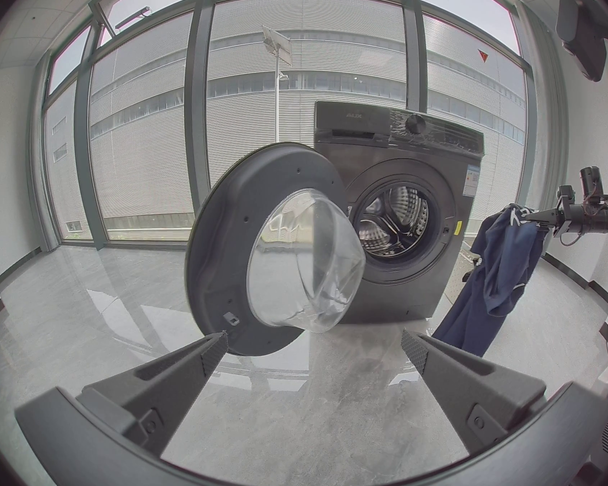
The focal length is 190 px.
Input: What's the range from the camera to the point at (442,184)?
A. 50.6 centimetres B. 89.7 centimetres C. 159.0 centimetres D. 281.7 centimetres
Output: A. 50.6 centimetres
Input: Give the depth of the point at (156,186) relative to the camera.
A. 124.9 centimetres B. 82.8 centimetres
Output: A. 124.9 centimetres
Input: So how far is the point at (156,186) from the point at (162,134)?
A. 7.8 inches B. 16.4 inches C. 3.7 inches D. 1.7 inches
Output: B. 16.4 inches
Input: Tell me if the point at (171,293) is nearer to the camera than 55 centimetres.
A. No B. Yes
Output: A. No
